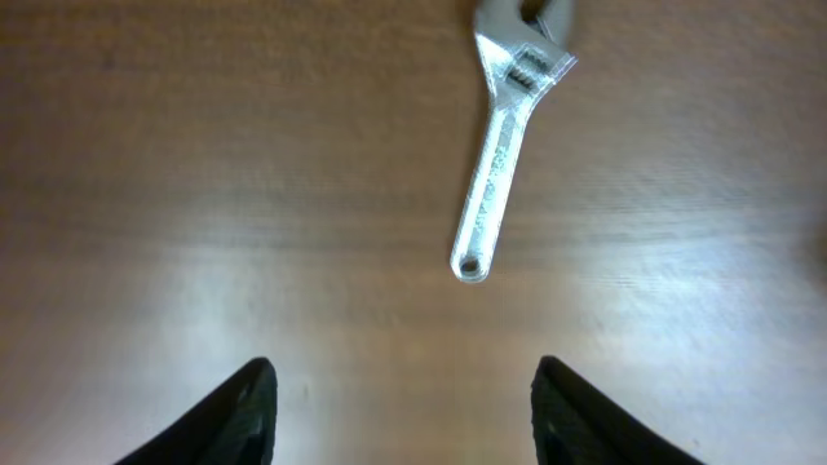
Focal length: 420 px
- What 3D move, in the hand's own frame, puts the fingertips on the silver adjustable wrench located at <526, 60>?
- Right 4.6 cm, up 6.1 cm and forward 11.4 cm
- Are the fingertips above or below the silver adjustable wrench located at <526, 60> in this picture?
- Below
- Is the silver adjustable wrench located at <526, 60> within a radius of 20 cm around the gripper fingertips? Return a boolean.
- True
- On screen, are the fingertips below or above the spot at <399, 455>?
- Above
